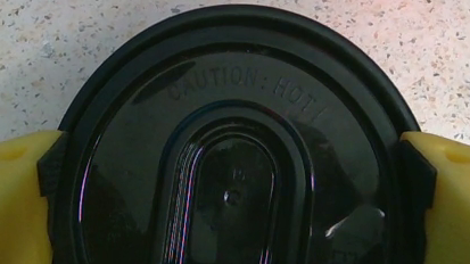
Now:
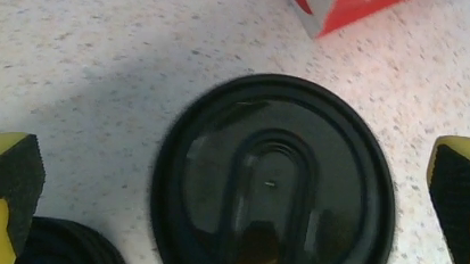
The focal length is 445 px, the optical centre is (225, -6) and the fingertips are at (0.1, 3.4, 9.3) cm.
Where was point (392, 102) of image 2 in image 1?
[427, 44]
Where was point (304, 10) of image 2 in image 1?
out of view
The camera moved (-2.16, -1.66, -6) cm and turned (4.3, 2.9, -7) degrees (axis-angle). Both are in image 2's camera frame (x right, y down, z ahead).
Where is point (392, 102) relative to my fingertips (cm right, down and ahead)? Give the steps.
In image 1: (427, 44)
Lens distortion: small
Corrected for the turn = (427, 44) rotated by (-4.3, -2.9, 7) degrees = (393, 100)
Disparity in y = 100 − 102 = -2 px, too small to triangulate
Estimated depth ≈ 29.3 cm
Right of the camera = (x − centre x) × depth / focal length = (392 − 225) × 29.3 / 445 = 11.0 cm
Down from the camera = (y − centre y) × depth / focal length = (102 − (-6)) × 29.3 / 445 = 7.1 cm
Offset = (right, down, depth) − fingertips = (11.0, 7.1, 29.3) − (0.1, 3.4, 9.3) = (10.9, 3.7, 20.0) cm
Between the fingers? no
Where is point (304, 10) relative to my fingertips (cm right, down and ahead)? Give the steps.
In image 1: out of view, so can't triangulate
Estimated depth ≈ 30.4 cm
Right of the camera = (x − centre x) × depth / focal length = (304 − 225) × 30.4 / 445 = 5.4 cm
Down from the camera = (y − centre y) × depth / focal length = (10 − (-6)) × 30.4 / 445 = 1.1 cm
Offset = (right, down, depth) − fingertips = (5.4, 1.1, 30.4) − (0.1, 3.4, 9.3) = (5.3, -2.3, 21.1) cm
Between the fingers? no
